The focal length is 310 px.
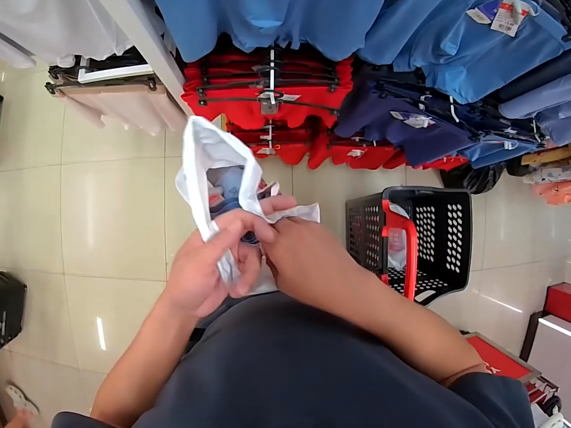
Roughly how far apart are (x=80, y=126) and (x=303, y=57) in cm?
129.8

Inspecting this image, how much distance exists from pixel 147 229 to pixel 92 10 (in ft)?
3.842

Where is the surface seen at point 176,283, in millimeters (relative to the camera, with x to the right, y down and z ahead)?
(-108, 70, 288)

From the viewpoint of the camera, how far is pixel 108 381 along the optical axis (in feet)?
0.951

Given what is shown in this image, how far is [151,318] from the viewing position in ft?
0.977

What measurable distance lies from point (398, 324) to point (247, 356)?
0.502ft

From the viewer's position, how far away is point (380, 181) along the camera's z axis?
1.375 meters

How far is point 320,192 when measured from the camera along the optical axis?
4.620ft

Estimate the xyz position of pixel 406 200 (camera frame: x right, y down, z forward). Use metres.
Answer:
(0.596, -0.067, 1.423)

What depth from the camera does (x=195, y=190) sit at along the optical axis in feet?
0.987

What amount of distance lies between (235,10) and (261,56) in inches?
7.93

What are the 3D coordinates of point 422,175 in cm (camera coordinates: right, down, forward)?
(71.3, -19.3, 146.8)

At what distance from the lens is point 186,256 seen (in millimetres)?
284

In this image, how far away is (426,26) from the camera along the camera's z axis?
395 millimetres

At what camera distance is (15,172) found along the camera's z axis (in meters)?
1.223

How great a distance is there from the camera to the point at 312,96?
61.7 cm

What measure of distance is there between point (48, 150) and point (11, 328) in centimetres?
104.0
